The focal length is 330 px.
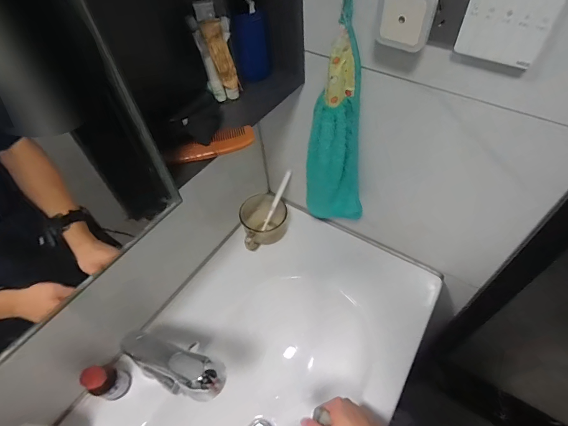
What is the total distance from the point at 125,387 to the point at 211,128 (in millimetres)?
483

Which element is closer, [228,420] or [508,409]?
[228,420]

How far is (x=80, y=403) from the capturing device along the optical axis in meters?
0.613

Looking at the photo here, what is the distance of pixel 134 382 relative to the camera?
62.0cm

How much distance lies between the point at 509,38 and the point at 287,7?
29.7 centimetres

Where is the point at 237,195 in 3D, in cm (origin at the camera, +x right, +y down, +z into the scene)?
(-11.5, -4.4, 85.5)

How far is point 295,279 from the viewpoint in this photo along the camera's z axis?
0.739 metres

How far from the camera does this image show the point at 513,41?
0.333 m

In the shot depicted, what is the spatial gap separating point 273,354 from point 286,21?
25.63 inches

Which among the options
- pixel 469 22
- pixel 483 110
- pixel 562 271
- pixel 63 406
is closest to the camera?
pixel 469 22

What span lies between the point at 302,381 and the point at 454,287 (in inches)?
15.59

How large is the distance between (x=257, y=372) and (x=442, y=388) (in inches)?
40.97

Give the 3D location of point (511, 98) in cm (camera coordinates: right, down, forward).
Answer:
(28.7, -14.5, 38.6)

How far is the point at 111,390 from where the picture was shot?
0.591 metres

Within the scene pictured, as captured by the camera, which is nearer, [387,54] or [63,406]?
[387,54]

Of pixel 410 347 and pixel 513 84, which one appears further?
pixel 410 347

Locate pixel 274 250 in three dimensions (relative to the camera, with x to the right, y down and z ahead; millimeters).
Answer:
(-19, 88, 780)

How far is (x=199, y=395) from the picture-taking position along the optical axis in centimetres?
44.3

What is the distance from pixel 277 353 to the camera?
74.0cm

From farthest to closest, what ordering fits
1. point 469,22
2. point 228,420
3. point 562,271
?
point 562,271, point 228,420, point 469,22

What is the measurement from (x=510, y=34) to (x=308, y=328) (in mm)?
629

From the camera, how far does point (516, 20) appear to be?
1.049 ft

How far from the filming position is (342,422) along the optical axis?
46.9cm
